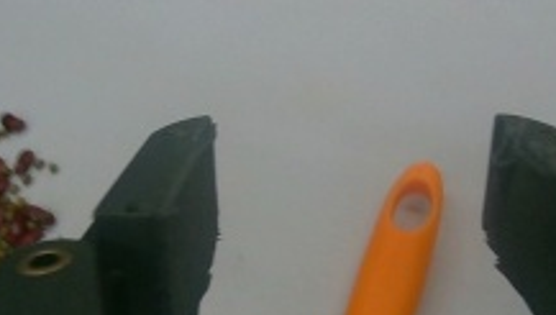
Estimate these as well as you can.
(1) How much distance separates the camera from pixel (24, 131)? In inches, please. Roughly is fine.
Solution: 12in.
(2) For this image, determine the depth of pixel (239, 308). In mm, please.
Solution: 219mm.
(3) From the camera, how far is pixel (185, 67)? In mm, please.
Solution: 312mm.
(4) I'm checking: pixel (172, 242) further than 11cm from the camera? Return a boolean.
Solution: False
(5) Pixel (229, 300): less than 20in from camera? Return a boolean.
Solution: True
